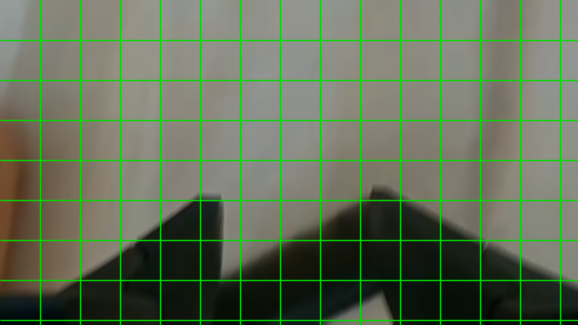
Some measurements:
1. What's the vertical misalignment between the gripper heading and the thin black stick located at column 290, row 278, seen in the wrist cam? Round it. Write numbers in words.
Down by five centimetres
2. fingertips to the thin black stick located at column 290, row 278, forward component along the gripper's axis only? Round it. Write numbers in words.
Three centimetres
